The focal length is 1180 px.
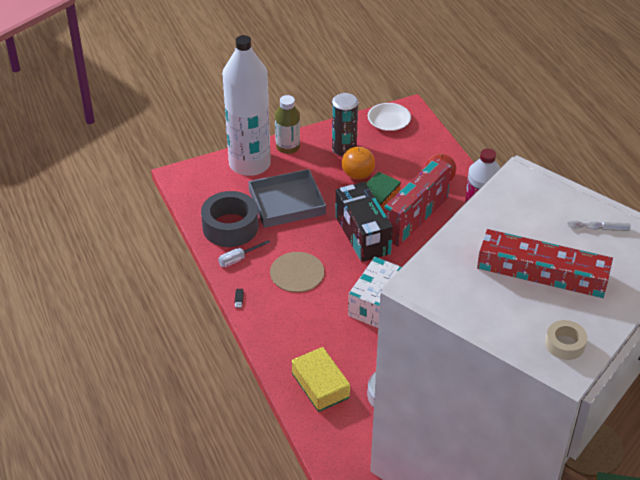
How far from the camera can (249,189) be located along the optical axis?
7.913 feet

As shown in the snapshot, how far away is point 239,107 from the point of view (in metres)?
2.329

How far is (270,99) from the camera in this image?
12.188 ft

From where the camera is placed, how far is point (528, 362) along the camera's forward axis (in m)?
1.547

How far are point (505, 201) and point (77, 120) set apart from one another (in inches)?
85.03

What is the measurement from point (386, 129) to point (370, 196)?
0.283 m

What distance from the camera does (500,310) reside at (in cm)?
161.1

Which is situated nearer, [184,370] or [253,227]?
[253,227]

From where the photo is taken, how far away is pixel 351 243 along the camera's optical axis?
7.573 ft

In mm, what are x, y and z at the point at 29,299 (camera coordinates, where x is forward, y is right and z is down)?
(3116, -767, 157)

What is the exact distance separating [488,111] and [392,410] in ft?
6.687

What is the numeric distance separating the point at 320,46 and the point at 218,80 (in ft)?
1.231

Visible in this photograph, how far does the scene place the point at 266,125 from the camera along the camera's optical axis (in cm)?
239.0

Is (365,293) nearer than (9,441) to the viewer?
Yes

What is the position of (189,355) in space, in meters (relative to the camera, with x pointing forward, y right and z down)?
(2.983, -0.330, 0.292)

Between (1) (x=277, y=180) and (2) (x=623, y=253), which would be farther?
(1) (x=277, y=180)

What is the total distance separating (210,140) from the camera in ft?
11.726
